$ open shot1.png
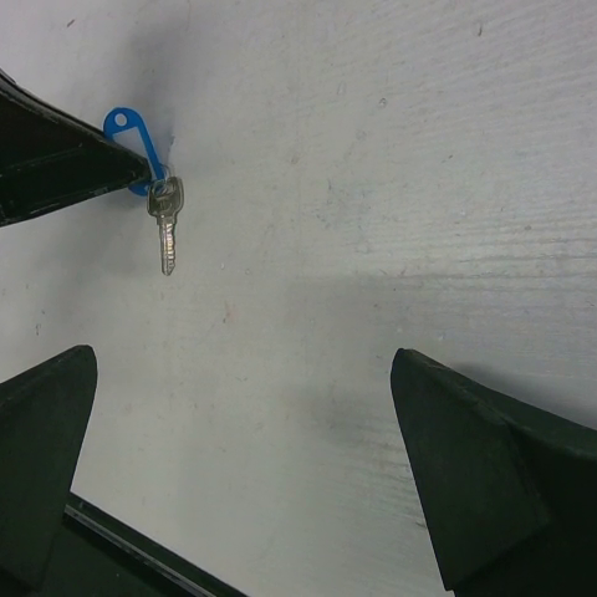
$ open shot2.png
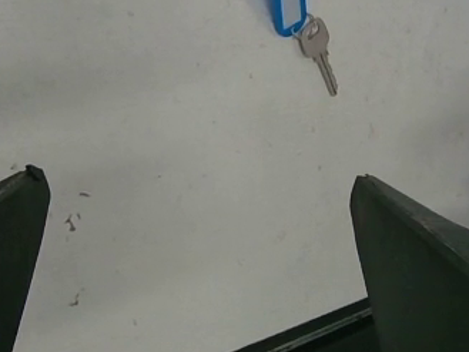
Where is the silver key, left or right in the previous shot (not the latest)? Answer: left
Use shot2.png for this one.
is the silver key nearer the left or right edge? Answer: right
